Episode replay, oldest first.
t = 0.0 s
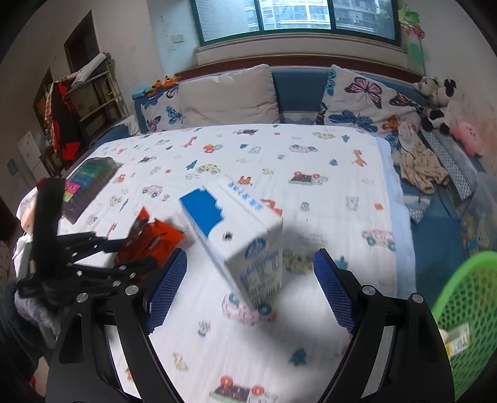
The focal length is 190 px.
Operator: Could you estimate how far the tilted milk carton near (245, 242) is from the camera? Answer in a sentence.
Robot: From where the picture was taken, the tilted milk carton near (245, 242) is about 95 mm away.
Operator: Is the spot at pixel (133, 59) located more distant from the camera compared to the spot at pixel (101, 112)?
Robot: no
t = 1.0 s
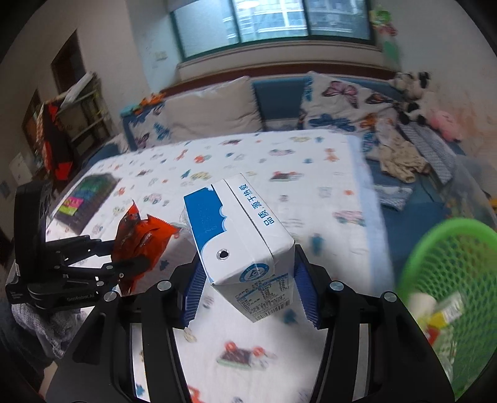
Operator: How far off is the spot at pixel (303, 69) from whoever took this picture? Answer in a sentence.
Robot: From where the picture was taken, the spot at pixel (303, 69) is about 1102 mm away.
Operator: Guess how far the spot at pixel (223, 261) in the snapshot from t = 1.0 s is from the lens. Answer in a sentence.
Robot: The spot at pixel (223, 261) in the snapshot from t = 1.0 s has a depth from the camera of 80 mm.
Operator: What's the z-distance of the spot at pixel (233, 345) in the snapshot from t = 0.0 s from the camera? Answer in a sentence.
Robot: The picture puts the spot at pixel (233, 345) in the snapshot from t = 0.0 s at a depth of 138 mm.
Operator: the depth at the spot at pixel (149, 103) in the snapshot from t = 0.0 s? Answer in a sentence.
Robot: The picture puts the spot at pixel (149, 103) in the snapshot from t = 0.0 s at a depth of 1161 mm.
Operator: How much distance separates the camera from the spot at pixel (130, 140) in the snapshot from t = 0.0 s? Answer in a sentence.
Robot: The spot at pixel (130, 140) in the snapshot from t = 0.0 s appears at a camera distance of 566 mm.
